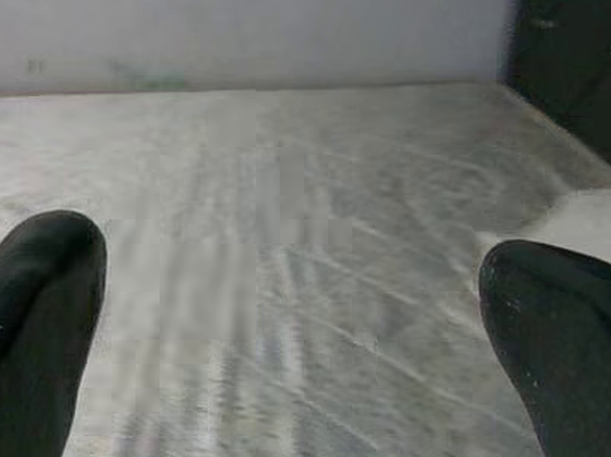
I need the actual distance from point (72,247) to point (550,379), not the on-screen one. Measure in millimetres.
71
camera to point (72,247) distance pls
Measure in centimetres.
8.9
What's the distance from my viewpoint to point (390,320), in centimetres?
63.8
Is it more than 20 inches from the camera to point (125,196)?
Yep.
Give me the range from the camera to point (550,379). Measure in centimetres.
8.8
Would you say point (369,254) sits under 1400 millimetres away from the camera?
Yep.
